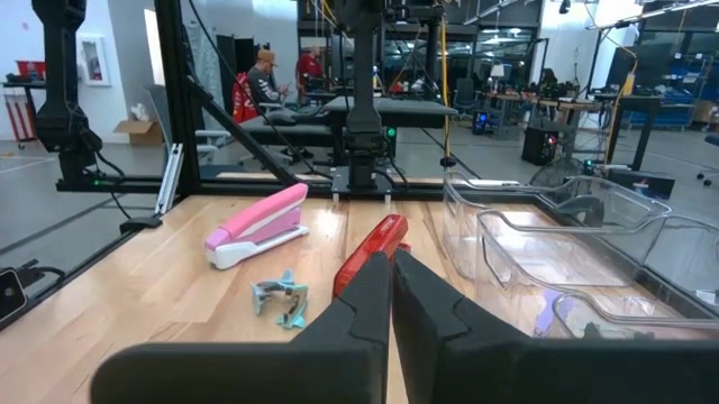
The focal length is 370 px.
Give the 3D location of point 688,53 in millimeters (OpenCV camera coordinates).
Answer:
(4300, -1970, 4707)

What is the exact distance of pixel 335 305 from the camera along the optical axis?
70 millimetres

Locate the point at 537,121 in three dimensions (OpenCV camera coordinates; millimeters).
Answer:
(2284, -1052, 4602)

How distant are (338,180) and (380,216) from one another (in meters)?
0.162

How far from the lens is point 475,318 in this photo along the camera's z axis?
66 millimetres

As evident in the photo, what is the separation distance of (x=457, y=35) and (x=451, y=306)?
5780 millimetres

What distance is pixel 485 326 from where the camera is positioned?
6.4 centimetres

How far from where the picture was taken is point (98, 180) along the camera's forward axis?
0.781 meters

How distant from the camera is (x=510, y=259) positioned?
0.315 metres

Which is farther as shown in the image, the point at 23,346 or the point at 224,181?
the point at 224,181

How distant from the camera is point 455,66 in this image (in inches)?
207.37

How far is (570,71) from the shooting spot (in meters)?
4.818

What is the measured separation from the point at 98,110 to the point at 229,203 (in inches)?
223.40

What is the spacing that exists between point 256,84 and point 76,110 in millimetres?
3304

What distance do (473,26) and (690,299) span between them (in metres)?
5.458

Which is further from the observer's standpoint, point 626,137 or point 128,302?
point 626,137

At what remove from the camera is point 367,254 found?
422 mm

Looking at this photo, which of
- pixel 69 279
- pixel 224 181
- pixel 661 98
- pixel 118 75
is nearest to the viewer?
pixel 69 279

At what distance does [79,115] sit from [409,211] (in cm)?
69.3

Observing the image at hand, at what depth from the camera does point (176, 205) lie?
2.323ft

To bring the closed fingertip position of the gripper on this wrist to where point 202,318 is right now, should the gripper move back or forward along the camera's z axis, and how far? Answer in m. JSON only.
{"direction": "forward", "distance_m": 0.276}

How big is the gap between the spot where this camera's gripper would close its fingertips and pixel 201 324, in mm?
332

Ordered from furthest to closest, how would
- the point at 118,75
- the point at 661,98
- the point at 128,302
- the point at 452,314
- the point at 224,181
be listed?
the point at 118,75 → the point at 661,98 → the point at 224,181 → the point at 128,302 → the point at 452,314

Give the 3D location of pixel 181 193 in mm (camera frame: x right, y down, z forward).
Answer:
(-361, -23, 747)

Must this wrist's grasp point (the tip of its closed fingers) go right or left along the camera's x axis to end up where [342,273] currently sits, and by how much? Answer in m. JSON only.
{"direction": "left", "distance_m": 0.027}

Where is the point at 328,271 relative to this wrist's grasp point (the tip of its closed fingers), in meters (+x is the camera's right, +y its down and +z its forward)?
(-0.049, 0.069, 0.375)

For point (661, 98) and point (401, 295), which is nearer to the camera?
point (401, 295)
